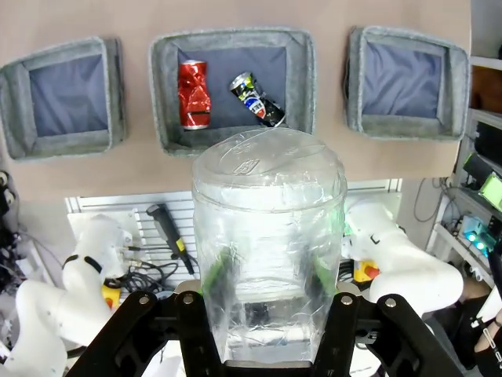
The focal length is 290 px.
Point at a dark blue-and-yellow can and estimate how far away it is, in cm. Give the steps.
Position in the image: (255, 97)
Endpoints: (236, 77), (280, 124)
Apparent size = sqrt((280 - 236)^2 + (124 - 77)^2) = 64 px
Actual size: about 11.8 cm
Depth = focal length * actual size / apparent size = 290 * 11.8 / 64 = 53.5 cm
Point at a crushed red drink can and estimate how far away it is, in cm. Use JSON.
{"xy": [194, 94], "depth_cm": 48.9}
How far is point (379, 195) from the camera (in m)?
0.826
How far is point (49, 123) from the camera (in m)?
0.513
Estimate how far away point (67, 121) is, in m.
0.517
